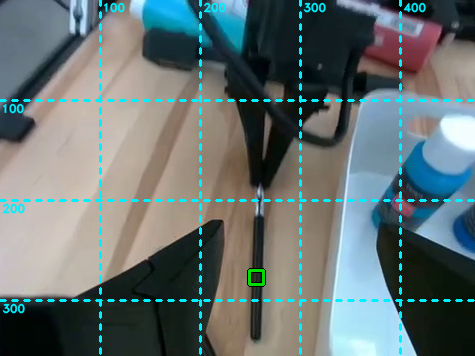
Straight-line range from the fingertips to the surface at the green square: 11.6 centimetres.
